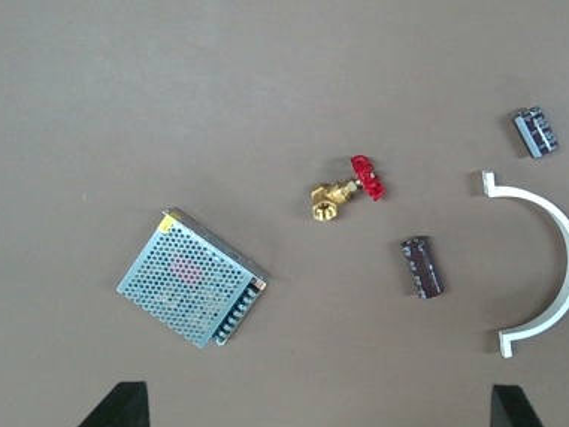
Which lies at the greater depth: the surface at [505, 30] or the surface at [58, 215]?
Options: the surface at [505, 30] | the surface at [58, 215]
the surface at [58, 215]
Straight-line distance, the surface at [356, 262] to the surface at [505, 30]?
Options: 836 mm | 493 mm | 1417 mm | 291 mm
291 mm
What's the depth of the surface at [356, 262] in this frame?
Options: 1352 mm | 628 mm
628 mm
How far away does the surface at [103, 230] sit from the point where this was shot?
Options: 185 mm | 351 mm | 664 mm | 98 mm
664 mm
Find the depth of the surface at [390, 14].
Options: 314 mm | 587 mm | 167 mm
587 mm
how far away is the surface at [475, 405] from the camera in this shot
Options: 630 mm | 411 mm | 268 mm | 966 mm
630 mm
